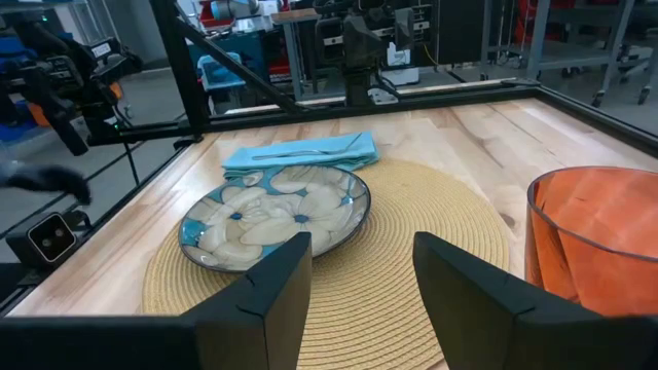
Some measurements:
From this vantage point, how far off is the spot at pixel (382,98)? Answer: 73 centimetres.
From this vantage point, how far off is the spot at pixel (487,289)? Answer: 7 centimetres.
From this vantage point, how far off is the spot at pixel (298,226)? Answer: 37 centimetres.
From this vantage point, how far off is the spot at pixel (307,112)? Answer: 73 centimetres.
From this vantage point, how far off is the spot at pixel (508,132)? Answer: 55 centimetres.
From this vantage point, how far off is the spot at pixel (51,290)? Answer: 34 centimetres.
